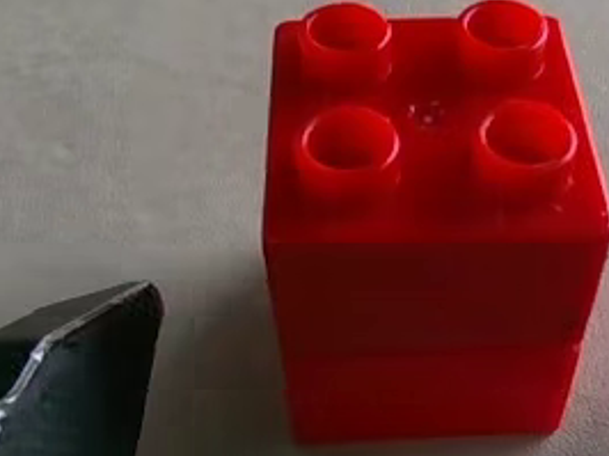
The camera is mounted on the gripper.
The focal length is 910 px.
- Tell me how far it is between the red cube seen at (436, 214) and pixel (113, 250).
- 0.057m
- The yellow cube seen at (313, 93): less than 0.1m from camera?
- Not in frame
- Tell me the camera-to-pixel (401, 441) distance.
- 0.106m
